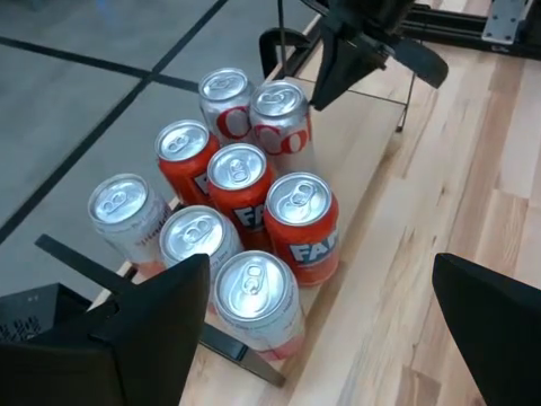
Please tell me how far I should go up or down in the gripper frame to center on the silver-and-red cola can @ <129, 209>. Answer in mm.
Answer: down: 57 millimeters
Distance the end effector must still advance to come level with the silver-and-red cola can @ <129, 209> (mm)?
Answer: 205 millimeters
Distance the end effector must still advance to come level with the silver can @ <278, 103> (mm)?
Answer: 289 millimeters
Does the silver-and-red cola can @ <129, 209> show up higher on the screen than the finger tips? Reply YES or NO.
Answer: YES
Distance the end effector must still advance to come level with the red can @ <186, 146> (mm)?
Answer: 261 millimeters
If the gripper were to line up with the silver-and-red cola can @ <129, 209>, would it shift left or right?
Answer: left
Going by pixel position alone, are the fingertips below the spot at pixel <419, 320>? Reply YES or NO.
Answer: NO
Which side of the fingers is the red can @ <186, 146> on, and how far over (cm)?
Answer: left: 11.2 centimeters
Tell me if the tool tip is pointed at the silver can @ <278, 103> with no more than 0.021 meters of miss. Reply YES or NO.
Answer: NO
